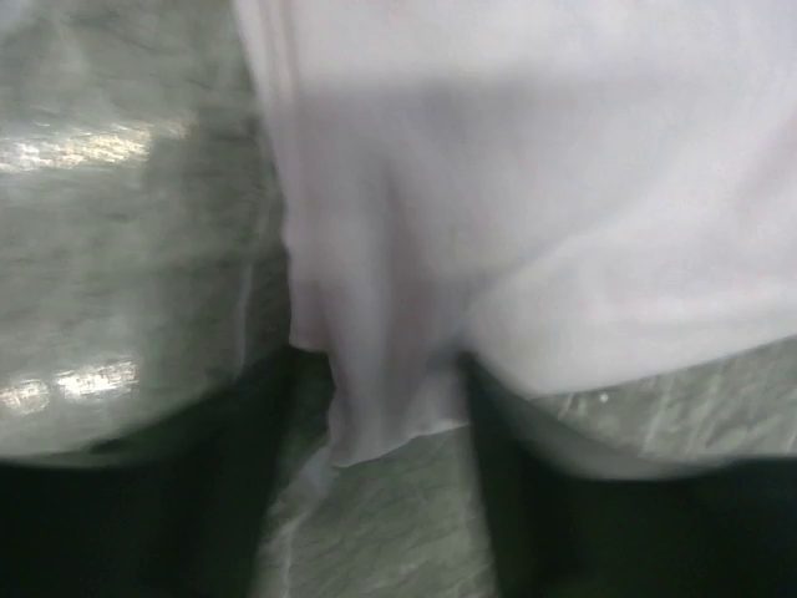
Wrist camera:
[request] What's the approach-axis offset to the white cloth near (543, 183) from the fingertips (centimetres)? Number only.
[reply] 4.9
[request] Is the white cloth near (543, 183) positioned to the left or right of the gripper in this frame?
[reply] right
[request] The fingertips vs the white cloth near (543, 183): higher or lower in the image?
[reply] lower
